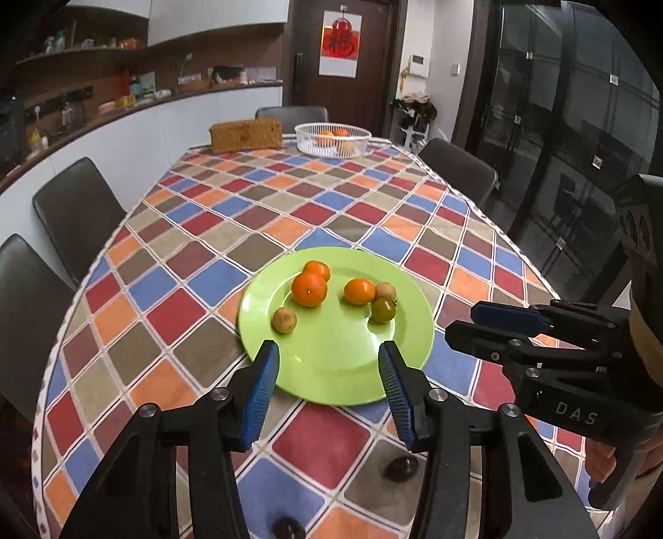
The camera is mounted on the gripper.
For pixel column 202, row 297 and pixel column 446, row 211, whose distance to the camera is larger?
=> Pixel column 446, row 211.
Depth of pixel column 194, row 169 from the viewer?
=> 25.4 in.
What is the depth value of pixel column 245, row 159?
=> 27.7 in.
